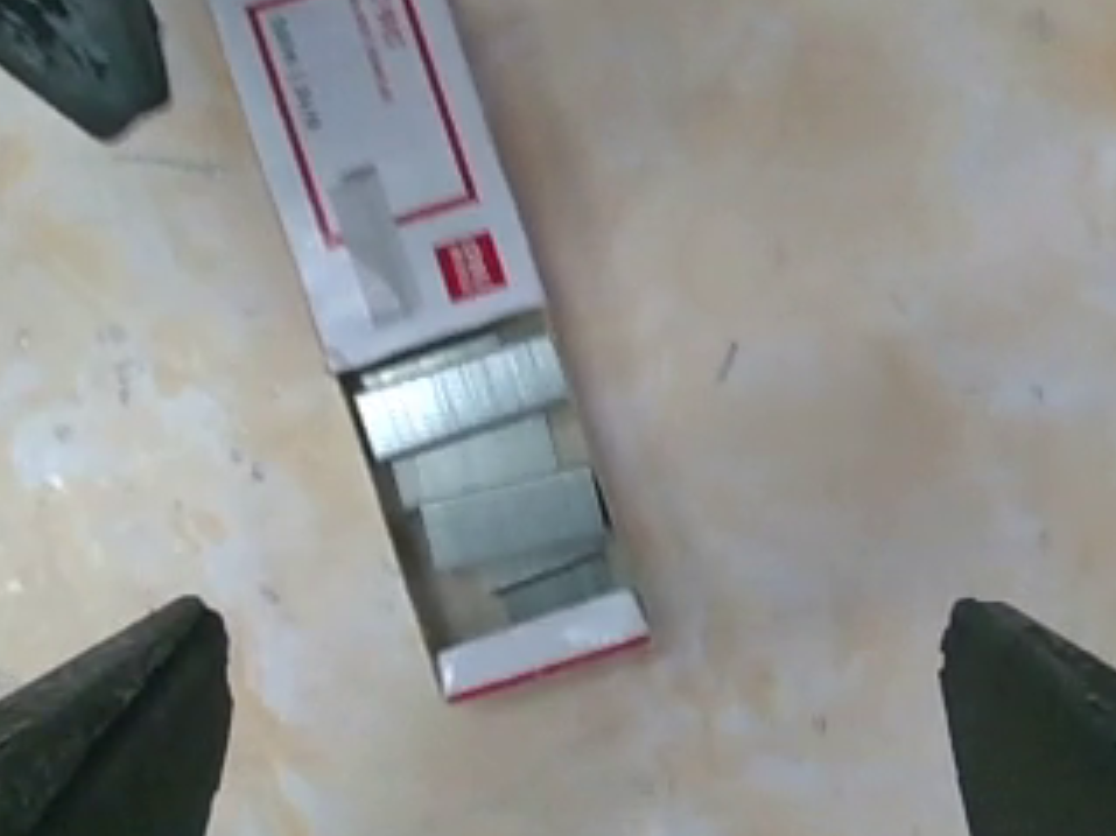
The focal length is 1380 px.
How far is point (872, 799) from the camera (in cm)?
24.6
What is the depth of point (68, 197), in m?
0.238
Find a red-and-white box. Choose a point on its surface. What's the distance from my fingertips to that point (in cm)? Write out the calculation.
Where the fingertips would meet: at (595, 624), depth ≈ 14.9 cm
Red-and-white box: at (344, 57), depth ≈ 22.8 cm
Forward = object depth − fingertip depth = 22.8 − 14.9 = 7.9 cm
Right of the fingertips ≈ -4.4 cm
Down from the fingertips ≈ -8.4 cm
Straight-line distance = √(forward² + right² + down²) = √(7.9² + (-4.4)² + (-8.4)²) = 12.3 cm
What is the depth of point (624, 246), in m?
0.243
